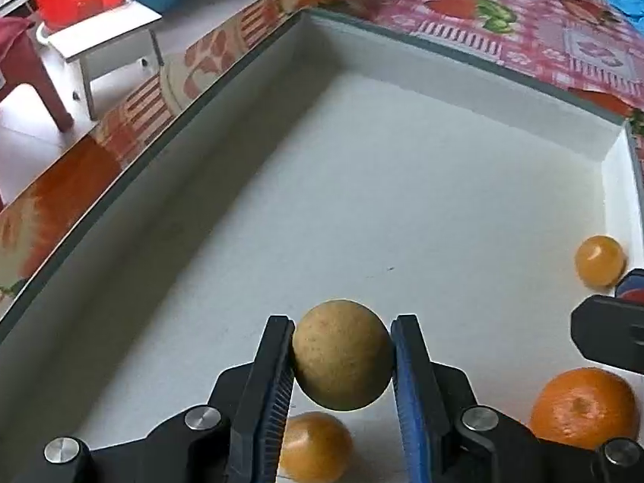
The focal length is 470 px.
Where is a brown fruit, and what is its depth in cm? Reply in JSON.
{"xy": [340, 342], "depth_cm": 10.1}
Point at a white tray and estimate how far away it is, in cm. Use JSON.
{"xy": [386, 171], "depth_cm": 22.6}
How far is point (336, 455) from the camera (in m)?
0.119
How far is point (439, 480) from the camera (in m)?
0.067
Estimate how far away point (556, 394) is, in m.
0.132
